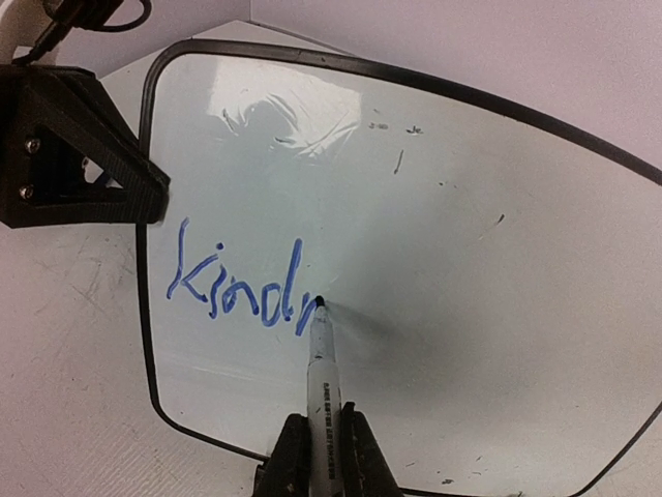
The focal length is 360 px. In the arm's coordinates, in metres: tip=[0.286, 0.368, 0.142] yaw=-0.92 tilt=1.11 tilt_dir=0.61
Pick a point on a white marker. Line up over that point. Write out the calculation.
White marker: pixel (323, 378)
Going straight down, the gripper lands at: (331, 429)
Gap right in the picture ≈ -0.003 m
Gap up in the picture ≈ 0.015 m
Picture right, in the arm's axes = (cos(yaw), sin(yaw)) = (cos(-0.92), sin(-0.92)) = (0.606, -0.796)
Picture up, in the arm's axes = (-sin(yaw), cos(yaw)) = (0.796, 0.606)
Move = gap right × picture right + gap up × picture up = -0.003 × (0.606, -0.796) + 0.015 × (0.796, 0.606) = (0.010, 0.011) m
New position = tip + move = (0.286, 0.368) + (0.010, 0.011) = (0.296, 0.379) m
Distance to move = √(0.010² + 0.011²) = 0.015 m
Lined up before the move (within 0.02 m)? 0.015 < 0.02, so yes
